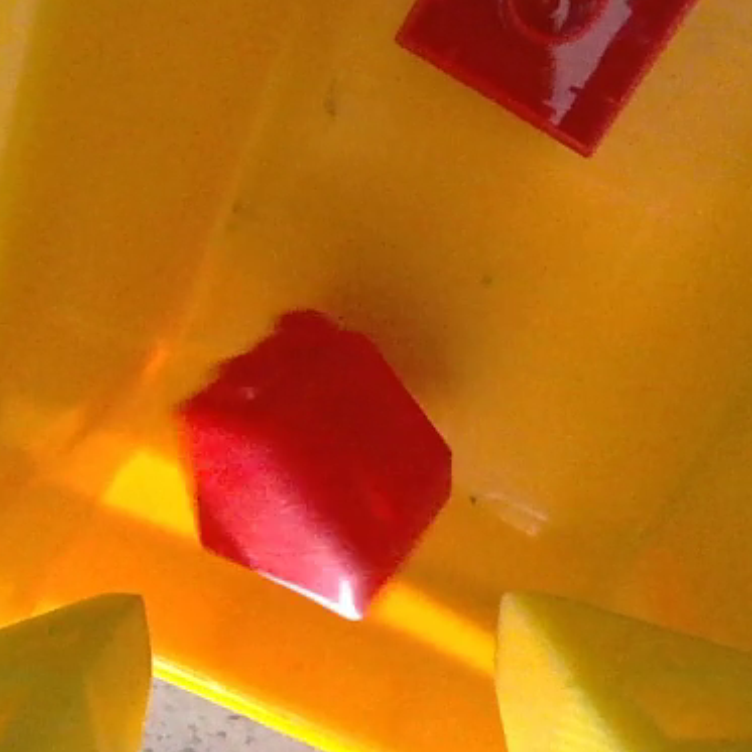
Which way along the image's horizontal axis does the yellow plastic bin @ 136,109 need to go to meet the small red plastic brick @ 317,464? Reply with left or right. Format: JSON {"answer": "right"}
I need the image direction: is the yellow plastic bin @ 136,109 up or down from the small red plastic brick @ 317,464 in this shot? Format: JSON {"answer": "up"}
